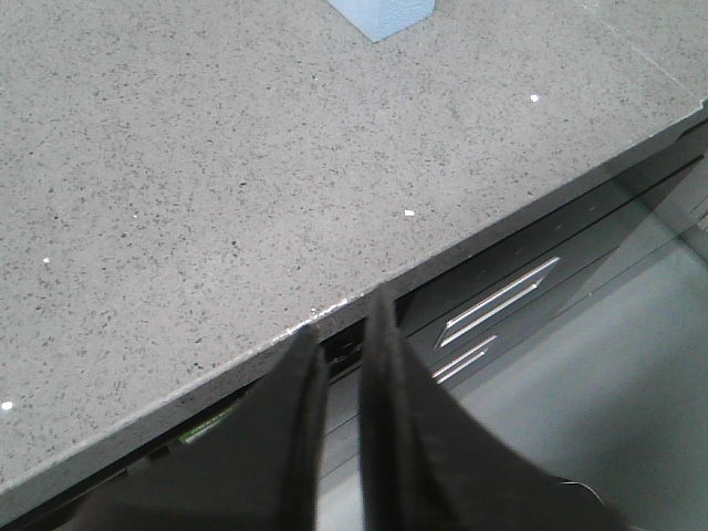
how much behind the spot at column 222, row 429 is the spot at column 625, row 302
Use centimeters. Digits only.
119.2
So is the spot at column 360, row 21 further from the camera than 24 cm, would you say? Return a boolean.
true
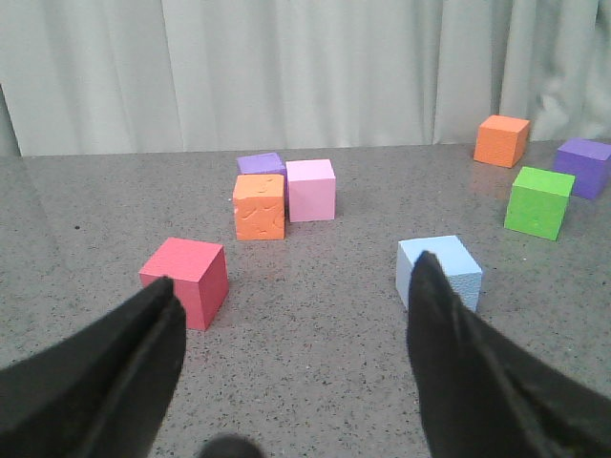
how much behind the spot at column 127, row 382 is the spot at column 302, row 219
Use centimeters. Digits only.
53.7
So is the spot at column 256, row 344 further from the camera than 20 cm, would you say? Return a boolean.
true
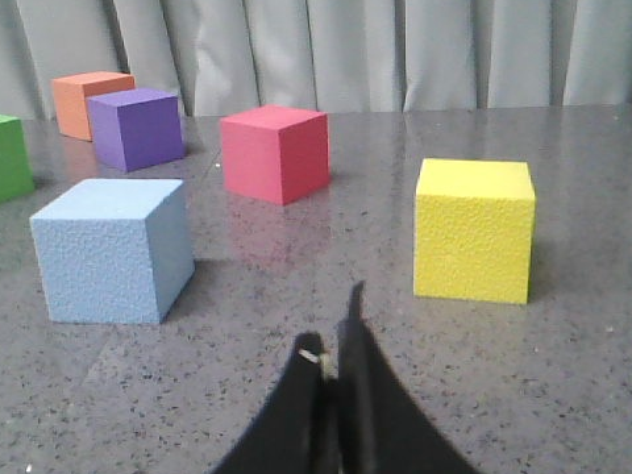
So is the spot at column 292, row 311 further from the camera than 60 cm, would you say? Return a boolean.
false
